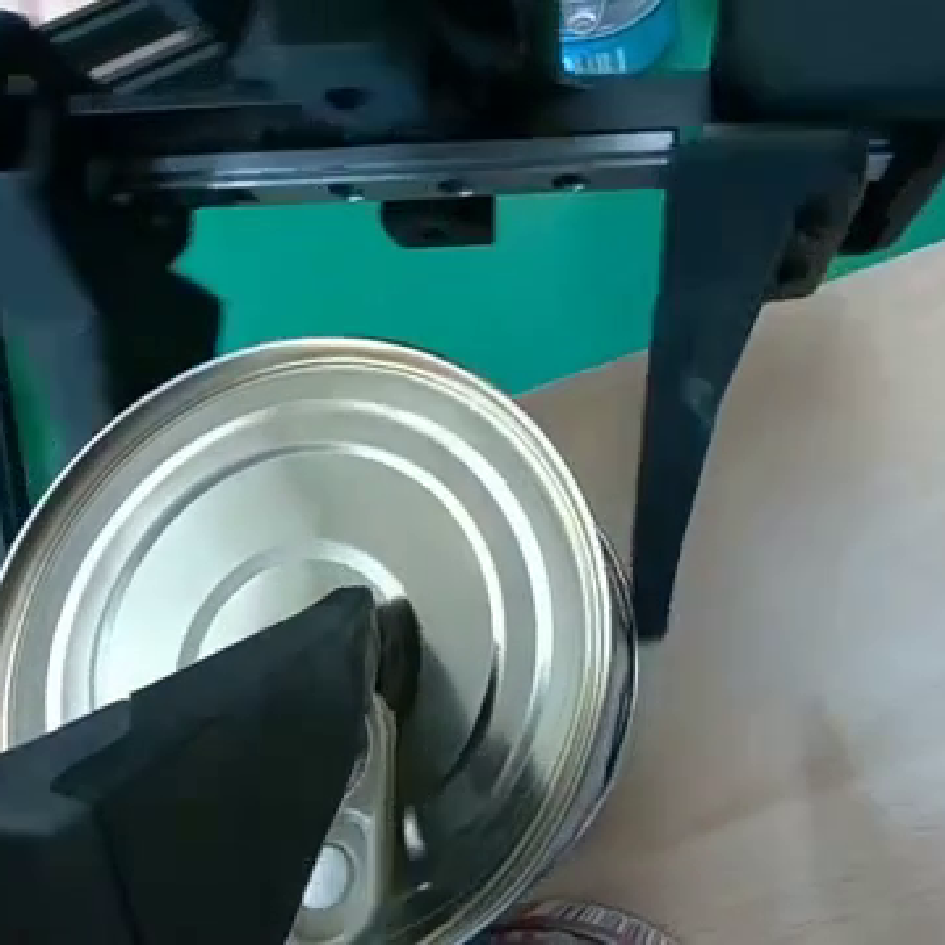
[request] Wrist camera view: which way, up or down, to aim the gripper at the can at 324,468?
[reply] Up
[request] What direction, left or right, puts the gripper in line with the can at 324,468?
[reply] Left
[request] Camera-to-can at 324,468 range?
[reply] 4.6 inches
